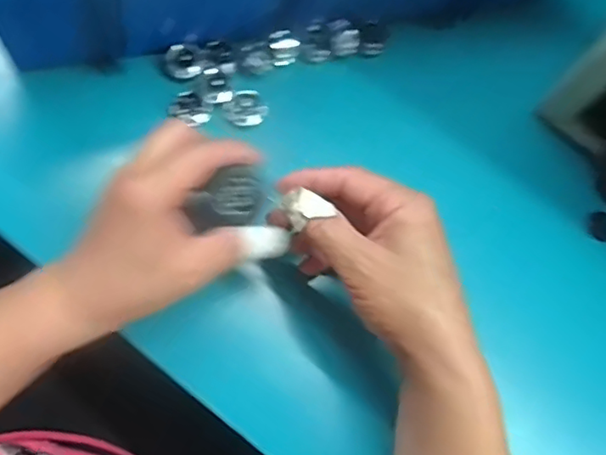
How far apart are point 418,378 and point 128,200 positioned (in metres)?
0.177

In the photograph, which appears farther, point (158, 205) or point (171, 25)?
point (171, 25)

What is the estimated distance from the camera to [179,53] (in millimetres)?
404

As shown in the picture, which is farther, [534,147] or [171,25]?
[534,147]

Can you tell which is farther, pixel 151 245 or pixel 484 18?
pixel 484 18

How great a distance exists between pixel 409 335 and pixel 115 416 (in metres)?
0.356

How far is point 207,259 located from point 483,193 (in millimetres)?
272

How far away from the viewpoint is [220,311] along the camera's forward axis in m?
0.398

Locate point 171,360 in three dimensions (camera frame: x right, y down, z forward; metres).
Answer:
(-0.086, 0.086, 0.370)

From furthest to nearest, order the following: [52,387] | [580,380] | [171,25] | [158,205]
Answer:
[52,387]
[580,380]
[171,25]
[158,205]

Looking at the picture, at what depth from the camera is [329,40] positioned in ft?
1.418

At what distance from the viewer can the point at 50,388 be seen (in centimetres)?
53.0

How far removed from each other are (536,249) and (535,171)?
2.45 inches

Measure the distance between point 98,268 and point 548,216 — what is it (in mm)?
352

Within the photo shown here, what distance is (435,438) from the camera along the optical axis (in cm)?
31.8

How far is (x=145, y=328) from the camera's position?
14.45 inches

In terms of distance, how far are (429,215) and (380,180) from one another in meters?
0.033

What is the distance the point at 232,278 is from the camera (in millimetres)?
411

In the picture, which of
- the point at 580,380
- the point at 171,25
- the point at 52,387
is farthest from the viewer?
the point at 52,387

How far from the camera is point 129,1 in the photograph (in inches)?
13.21

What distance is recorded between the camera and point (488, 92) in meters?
0.495

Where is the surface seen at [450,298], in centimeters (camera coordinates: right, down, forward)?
(7.2, 3.6, 31.8)

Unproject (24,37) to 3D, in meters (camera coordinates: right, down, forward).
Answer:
(-0.178, -0.122, 0.349)
